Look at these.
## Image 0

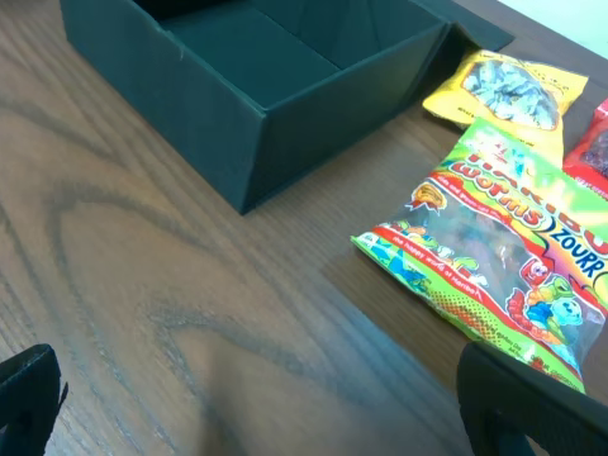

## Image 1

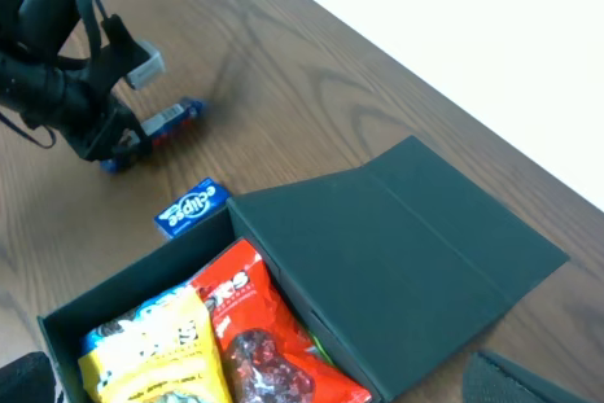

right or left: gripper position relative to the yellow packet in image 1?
right
